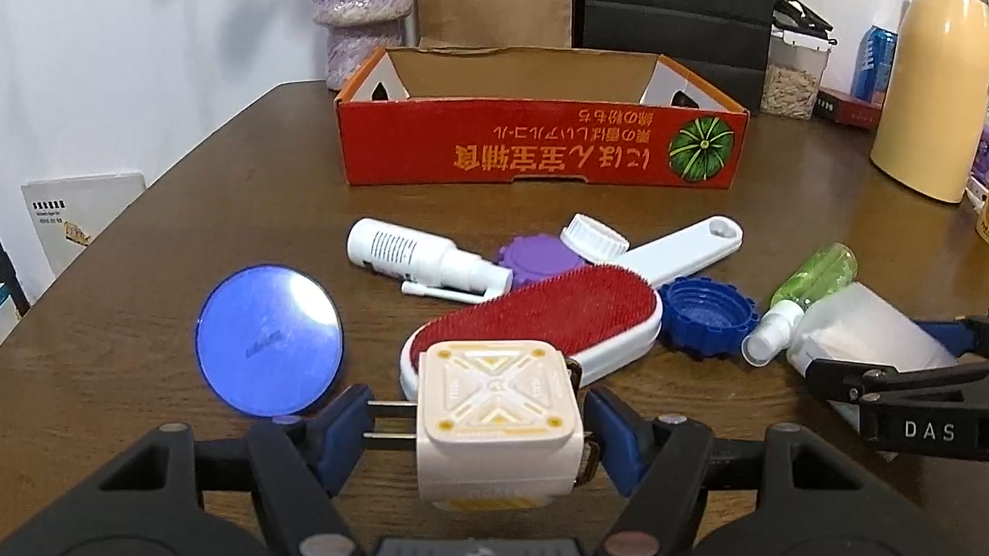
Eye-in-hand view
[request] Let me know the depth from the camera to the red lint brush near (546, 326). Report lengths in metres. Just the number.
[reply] 0.223
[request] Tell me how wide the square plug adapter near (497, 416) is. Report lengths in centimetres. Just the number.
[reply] 4.0
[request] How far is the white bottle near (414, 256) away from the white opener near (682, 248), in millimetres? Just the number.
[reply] 153
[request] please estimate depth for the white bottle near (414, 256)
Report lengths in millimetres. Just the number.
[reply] 280
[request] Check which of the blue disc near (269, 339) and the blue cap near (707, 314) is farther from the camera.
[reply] blue cap
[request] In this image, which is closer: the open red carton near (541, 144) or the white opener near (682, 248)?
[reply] white opener
